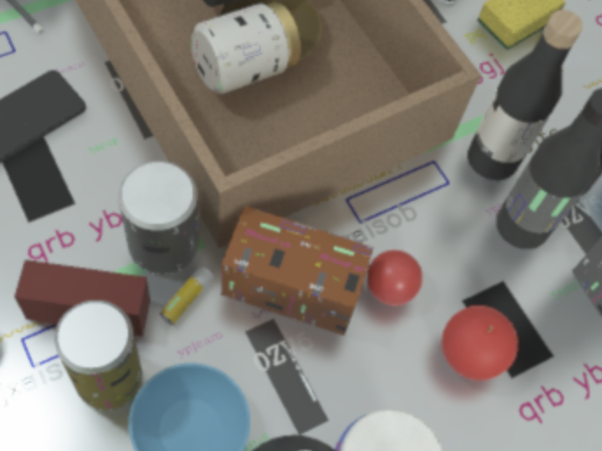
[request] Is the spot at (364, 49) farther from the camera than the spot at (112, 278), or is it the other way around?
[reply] the spot at (364, 49)
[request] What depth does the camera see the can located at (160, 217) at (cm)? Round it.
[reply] 81 cm
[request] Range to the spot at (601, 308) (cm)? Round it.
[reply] 92 cm
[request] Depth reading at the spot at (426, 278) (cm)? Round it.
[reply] 93 cm
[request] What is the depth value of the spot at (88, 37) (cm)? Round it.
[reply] 103 cm
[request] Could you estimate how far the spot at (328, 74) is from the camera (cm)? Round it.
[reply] 103 cm
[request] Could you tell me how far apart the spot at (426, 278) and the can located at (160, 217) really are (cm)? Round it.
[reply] 29 cm
